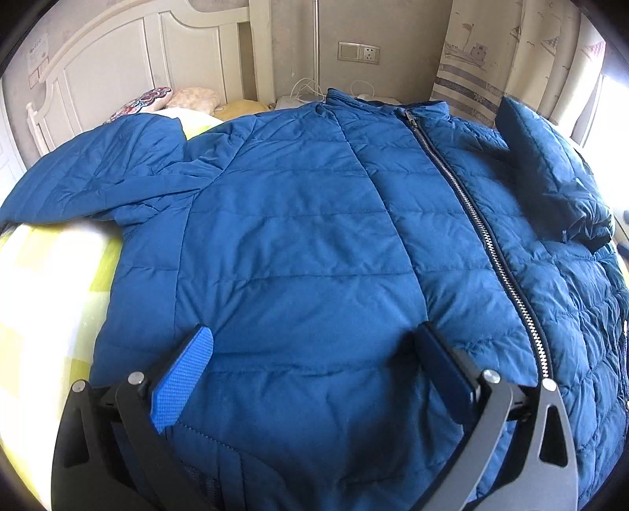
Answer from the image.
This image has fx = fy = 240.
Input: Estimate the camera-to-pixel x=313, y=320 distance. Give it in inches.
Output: Around 4.4 inches
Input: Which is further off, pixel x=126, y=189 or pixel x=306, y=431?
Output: Pixel x=126, y=189
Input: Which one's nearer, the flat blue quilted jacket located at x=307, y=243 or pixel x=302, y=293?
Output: Pixel x=302, y=293
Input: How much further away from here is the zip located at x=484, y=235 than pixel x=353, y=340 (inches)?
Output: Around 1.6 inches
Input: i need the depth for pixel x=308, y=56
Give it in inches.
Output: Around 27.3 inches
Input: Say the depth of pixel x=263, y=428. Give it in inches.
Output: Around 3.2 inches
